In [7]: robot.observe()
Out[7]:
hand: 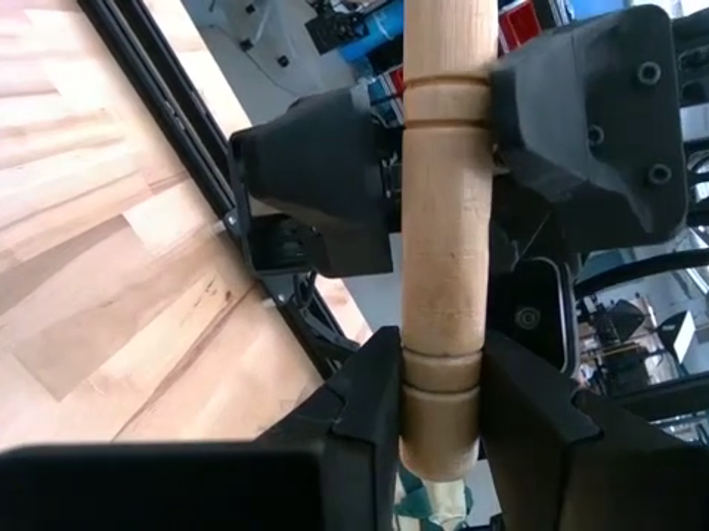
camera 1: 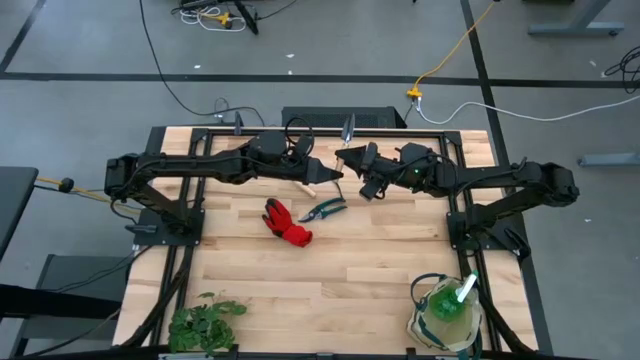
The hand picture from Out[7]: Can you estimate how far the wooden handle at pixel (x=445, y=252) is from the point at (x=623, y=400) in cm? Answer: 57.9
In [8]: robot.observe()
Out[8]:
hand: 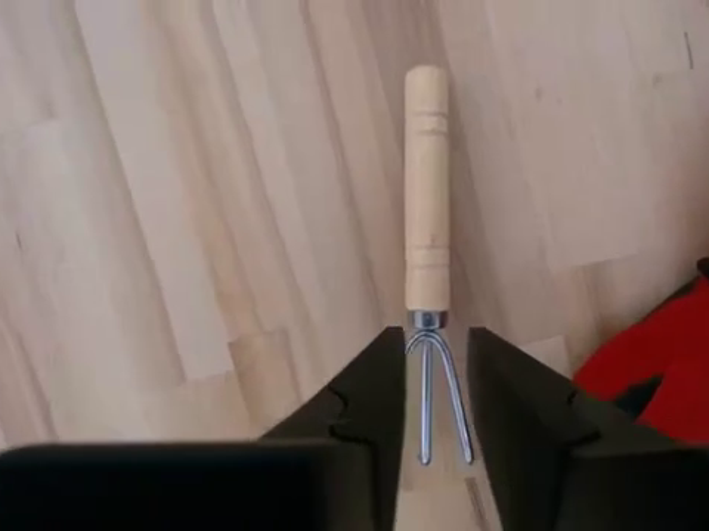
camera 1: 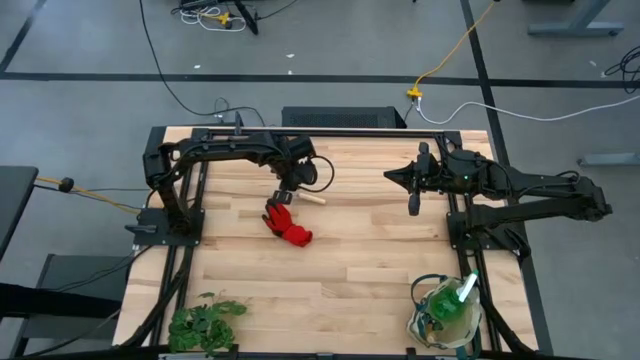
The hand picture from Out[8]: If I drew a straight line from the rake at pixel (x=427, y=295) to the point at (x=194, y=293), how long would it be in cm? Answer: 10.1
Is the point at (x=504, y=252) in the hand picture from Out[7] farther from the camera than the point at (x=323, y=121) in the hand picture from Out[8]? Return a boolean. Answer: false
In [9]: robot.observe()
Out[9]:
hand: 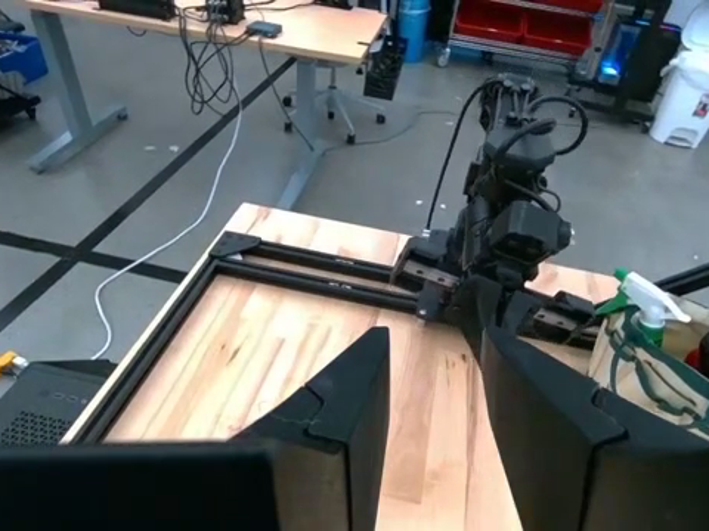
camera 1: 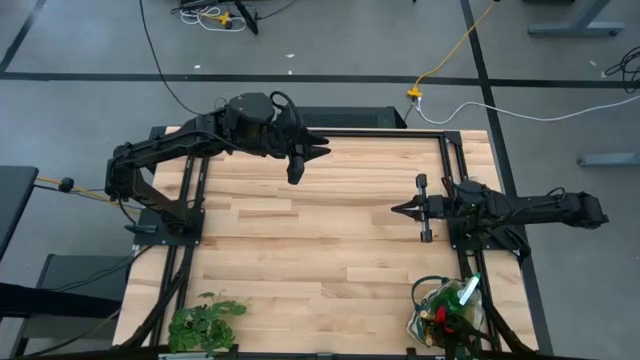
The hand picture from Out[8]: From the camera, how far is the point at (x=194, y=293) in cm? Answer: 21.0
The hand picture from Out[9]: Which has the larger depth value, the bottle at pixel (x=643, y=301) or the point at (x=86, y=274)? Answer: point at (x=86, y=274)
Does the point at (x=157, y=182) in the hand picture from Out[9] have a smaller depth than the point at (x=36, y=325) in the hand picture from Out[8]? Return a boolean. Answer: false
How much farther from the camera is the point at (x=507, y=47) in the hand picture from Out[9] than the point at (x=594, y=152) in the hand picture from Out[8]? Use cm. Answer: 373.1
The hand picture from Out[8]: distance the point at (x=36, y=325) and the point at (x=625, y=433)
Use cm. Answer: 23.9
